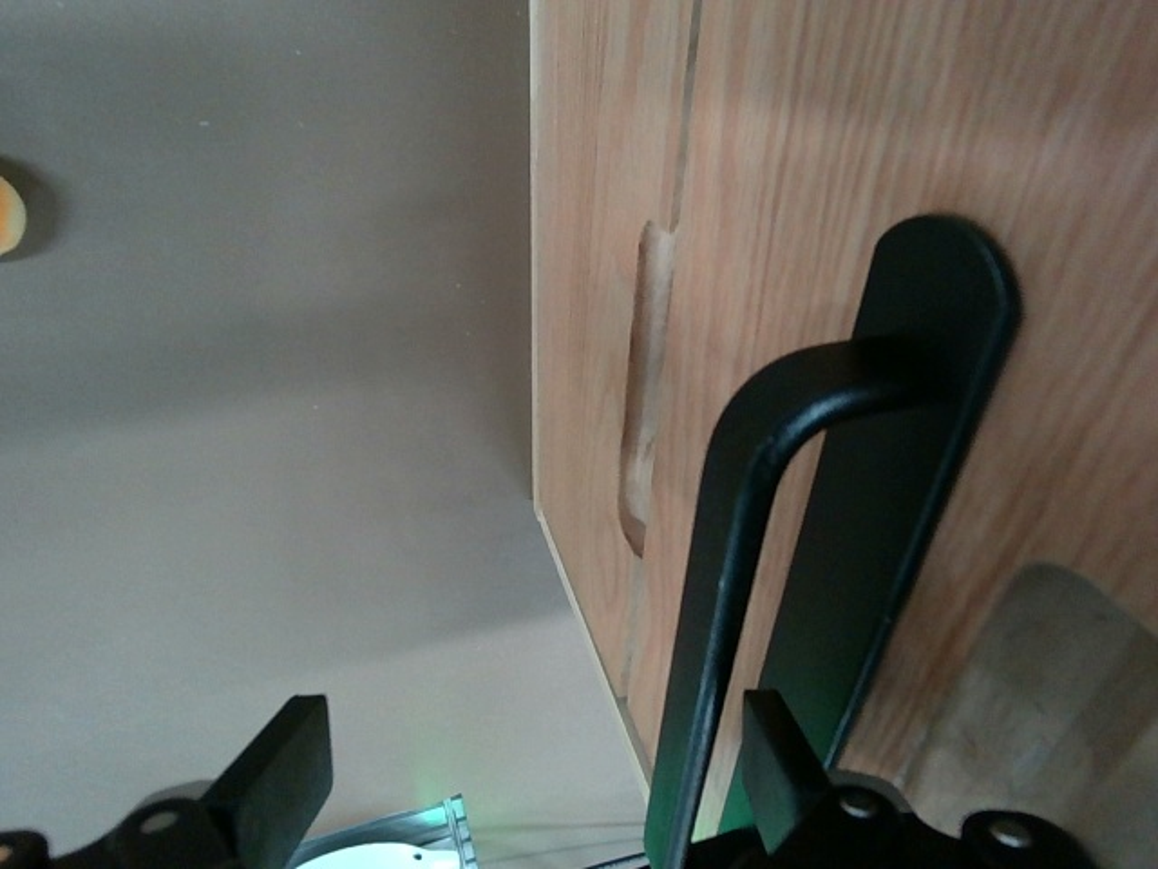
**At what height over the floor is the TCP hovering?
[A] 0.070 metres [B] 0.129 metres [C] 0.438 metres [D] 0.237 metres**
D

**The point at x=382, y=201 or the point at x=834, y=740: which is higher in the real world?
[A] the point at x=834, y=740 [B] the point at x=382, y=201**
A

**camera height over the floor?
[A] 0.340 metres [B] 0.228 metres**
A

